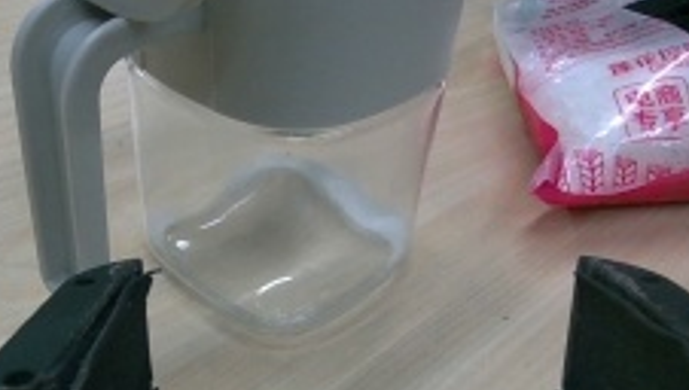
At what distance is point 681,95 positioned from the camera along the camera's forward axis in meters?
0.238

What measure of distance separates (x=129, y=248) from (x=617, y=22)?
212 millimetres

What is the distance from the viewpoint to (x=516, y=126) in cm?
30.1

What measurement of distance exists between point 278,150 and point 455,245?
9.3cm

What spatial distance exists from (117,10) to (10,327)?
103 mm

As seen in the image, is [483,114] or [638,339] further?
[483,114]

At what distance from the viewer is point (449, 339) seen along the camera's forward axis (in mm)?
190

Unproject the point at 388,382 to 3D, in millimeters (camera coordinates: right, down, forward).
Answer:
(12, 50, 175)

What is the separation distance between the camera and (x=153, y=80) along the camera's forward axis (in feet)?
0.514

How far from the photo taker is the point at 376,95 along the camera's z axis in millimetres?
145

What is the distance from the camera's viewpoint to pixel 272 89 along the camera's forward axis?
0.452 feet

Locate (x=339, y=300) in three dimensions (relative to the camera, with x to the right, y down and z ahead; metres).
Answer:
(-0.002, 0.031, 0.192)

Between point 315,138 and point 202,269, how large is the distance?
0.057m

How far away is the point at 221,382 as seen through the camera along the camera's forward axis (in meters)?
0.169

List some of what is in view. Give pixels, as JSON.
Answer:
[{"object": "clear jar", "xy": [285, 135]}]

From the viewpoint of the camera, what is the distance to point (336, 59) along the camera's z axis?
0.446 ft

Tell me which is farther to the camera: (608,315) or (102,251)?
(102,251)

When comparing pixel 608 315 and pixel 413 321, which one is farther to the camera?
pixel 413 321
